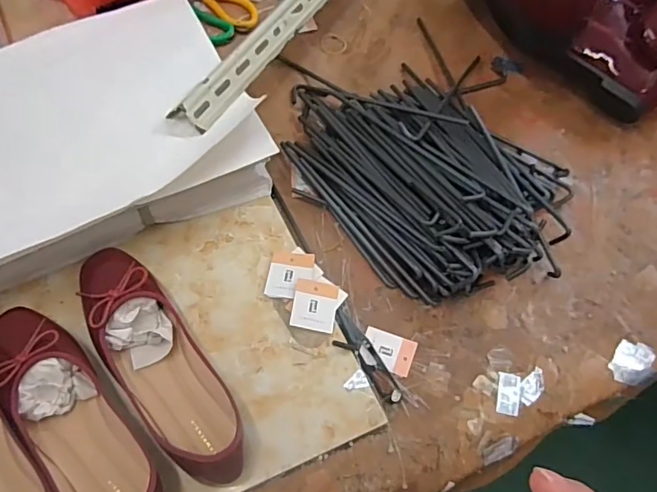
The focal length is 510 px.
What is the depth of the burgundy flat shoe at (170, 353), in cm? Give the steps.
Opposite edges: (89, 257), (234, 482)
Physical span parallel to the image plane ≈ 24.9 cm
Span in the image = sqrt((234 - 89)^2 + (482 - 257)^2) = 268 px
Distance = focal length * physical span / span in the image = 510 * 24.9 / 268 = 47.4 cm
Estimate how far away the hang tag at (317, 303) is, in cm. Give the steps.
Opposite edges: (323, 279), (310, 332)
Physical span parallel to the image plane ≈ 5.5 cm
Span in the image = sqrt((323 - 310)^2 + (332 - 279)^2) = 55 px
Distance = focal length * physical span / span in the image = 510 * 5.5 / 55 = 51.0 cm
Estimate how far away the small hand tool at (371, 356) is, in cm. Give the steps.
Opposite edges: (337, 309), (397, 405)
Physical span parallel to the image plane ≈ 11.1 cm
Span in the image = sqrt((397 - 337)^2 + (405 - 309)^2) = 113 px
Distance = focal length * physical span / span in the image = 510 * 11.1 / 113 = 50.1 cm
